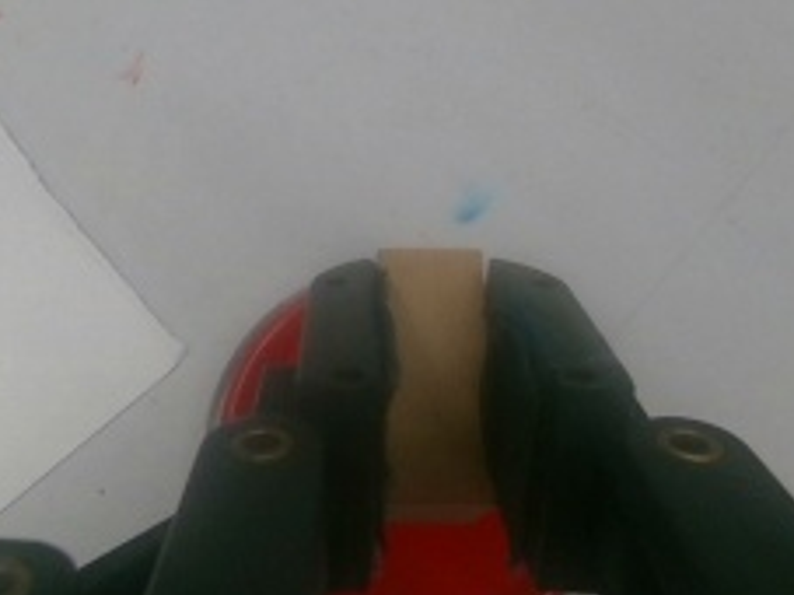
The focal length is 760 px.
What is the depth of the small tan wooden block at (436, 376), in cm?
10.7
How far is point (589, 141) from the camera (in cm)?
20.2
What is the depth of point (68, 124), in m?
0.191
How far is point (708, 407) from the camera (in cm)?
17.0
